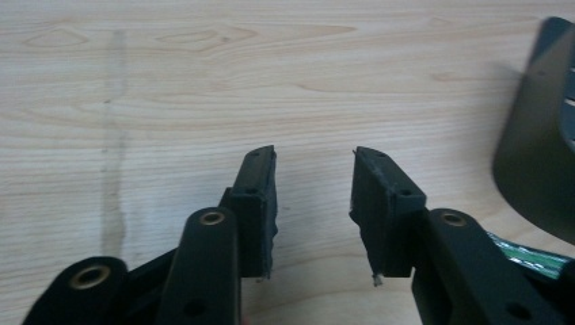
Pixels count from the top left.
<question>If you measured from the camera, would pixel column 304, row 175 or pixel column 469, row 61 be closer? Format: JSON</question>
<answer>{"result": "pixel column 304, row 175"}</answer>
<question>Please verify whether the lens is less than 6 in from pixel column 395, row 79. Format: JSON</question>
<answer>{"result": false}</answer>
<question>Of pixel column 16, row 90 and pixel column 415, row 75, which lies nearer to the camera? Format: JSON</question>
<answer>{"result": "pixel column 16, row 90"}</answer>
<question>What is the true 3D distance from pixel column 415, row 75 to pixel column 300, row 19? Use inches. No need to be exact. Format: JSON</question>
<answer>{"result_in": 3}</answer>
